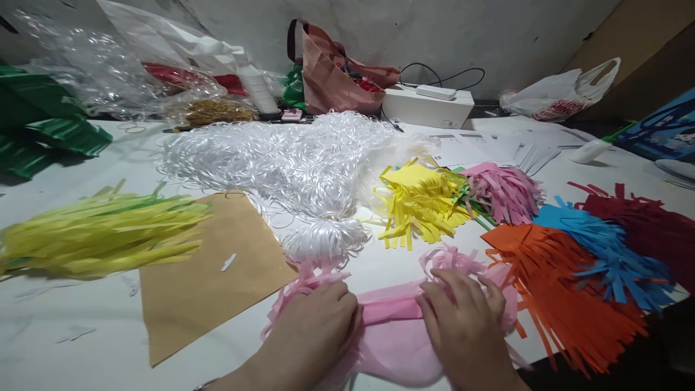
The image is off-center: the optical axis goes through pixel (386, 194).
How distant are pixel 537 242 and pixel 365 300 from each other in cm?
32.9

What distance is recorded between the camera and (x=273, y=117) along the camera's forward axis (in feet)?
2.109

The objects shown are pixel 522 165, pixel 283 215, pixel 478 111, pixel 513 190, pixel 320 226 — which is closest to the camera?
pixel 320 226

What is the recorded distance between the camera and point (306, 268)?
0.783ft

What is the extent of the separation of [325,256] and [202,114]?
715mm

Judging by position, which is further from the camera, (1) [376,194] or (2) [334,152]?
(2) [334,152]

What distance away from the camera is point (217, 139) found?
0.390 meters

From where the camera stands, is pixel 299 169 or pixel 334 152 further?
pixel 334 152

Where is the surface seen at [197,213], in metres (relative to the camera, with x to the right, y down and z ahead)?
(-0.358, 0.049, 0.325)

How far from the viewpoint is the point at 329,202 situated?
312 millimetres

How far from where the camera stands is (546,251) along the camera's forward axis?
1.014ft

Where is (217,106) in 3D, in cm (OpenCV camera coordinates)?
(-54.7, -37.6, 55.3)

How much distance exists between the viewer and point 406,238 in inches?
12.74

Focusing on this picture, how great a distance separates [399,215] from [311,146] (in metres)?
0.306

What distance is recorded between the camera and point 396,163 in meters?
0.472

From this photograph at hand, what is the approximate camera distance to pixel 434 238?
327mm

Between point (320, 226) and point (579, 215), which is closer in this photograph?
point (320, 226)

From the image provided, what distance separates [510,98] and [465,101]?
1.675 feet

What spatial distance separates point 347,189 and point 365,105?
0.493 meters

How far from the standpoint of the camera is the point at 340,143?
16.30 inches

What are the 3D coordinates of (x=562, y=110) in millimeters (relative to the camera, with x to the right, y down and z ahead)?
(792, -504, 777)

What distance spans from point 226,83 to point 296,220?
2.234 feet

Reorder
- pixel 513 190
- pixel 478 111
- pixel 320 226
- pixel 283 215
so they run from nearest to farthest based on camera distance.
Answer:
pixel 320 226 < pixel 283 215 < pixel 513 190 < pixel 478 111
